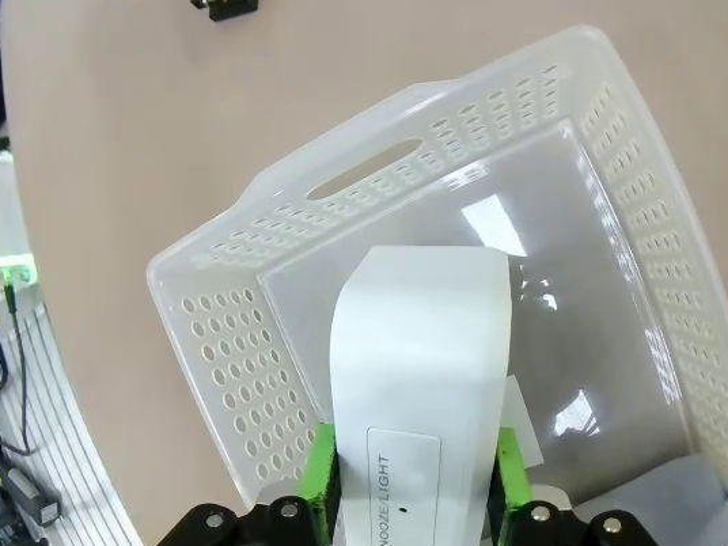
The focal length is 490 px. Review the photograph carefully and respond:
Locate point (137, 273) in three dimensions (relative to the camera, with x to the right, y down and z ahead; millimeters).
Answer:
(-152, -1, 309)

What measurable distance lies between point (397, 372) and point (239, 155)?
0.206 m

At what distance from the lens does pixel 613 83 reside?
0.152 meters

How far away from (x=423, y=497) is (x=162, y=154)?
0.884 feet

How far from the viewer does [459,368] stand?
111mm

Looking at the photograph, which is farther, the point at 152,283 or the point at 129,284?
the point at 129,284

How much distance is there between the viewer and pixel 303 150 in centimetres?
18.5

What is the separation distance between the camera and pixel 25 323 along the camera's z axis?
549 mm

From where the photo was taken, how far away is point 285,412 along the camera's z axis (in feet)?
0.810

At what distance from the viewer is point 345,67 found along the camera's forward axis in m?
0.259

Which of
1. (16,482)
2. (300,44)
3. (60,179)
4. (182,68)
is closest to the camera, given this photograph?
(300,44)

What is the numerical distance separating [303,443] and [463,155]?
6.58 inches

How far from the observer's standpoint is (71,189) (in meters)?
0.331

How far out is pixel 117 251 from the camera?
0.314 metres

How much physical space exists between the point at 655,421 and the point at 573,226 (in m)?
0.108

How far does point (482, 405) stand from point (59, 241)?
354mm

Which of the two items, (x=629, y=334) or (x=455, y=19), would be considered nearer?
(x=629, y=334)

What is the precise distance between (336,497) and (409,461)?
0.89 inches

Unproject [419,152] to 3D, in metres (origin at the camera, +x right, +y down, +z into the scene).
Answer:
(0.023, -0.052, 0.206)

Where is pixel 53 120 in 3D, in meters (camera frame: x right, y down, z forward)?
(-0.257, -0.130, 0.340)

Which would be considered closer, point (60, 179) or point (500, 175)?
point (500, 175)

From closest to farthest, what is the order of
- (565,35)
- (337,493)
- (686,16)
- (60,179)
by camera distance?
(337,493), (565,35), (686,16), (60,179)

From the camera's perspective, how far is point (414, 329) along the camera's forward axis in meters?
0.115
